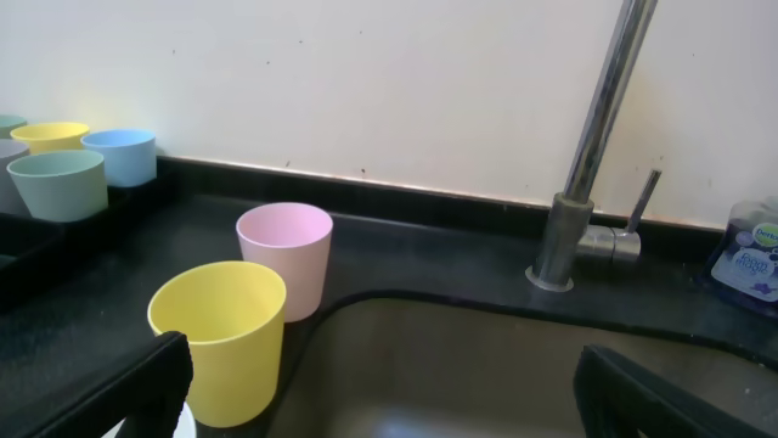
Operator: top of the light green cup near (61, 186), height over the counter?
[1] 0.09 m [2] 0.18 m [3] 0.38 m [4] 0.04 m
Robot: 1
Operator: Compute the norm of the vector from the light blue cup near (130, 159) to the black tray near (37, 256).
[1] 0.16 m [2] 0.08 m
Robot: 1
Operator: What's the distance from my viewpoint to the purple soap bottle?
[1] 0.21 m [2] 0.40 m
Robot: 2
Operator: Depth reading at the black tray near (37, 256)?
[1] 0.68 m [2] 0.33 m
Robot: 2
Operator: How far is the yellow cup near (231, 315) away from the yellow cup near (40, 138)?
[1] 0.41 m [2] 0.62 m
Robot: 1
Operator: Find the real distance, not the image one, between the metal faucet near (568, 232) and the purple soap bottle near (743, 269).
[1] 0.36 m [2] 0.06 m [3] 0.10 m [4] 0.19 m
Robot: 4
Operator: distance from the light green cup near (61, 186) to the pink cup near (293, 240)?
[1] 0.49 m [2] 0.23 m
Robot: 2
